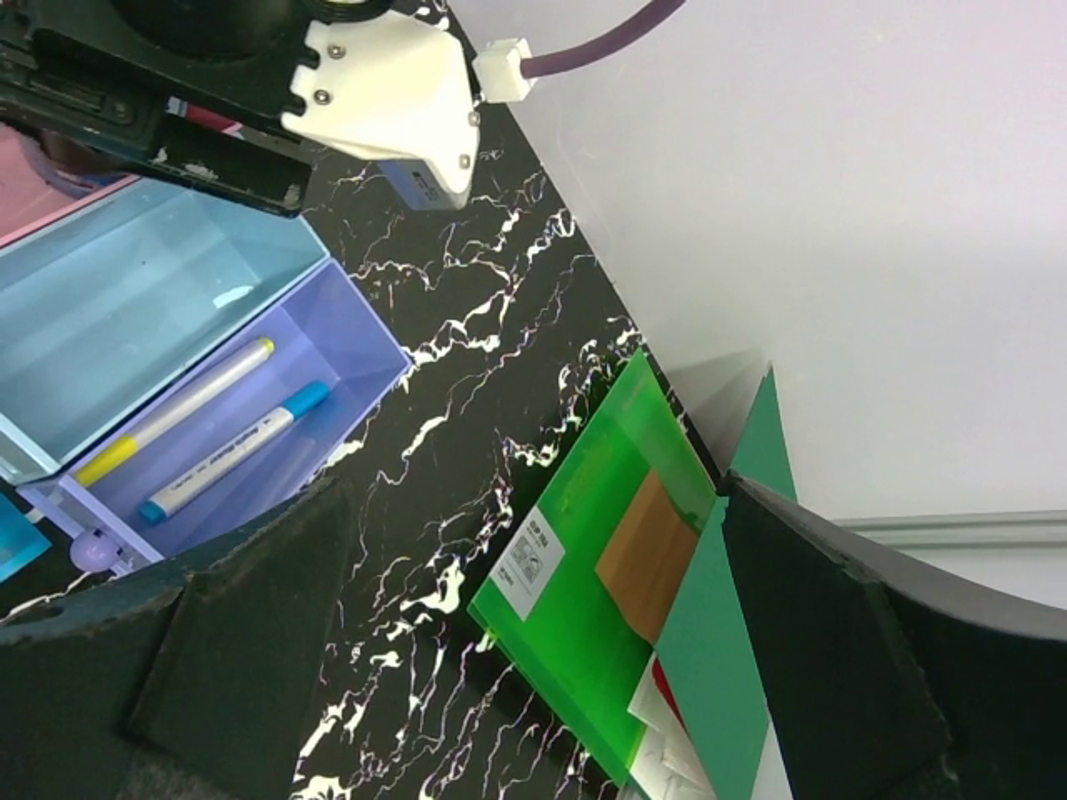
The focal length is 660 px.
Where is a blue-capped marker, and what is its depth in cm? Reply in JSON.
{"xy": [157, 509], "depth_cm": 33.0}
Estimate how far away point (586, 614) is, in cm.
54.2
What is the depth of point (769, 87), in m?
0.480
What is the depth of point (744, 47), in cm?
47.0
